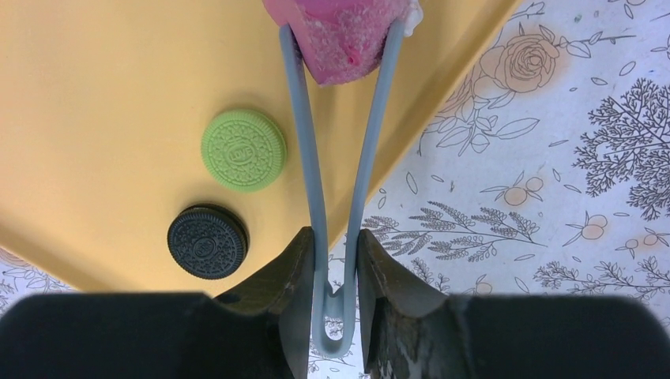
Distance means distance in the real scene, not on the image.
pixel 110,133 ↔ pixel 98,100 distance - 18 mm
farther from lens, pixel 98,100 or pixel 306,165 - pixel 98,100
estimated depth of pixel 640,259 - 187 mm
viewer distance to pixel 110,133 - 191 mm
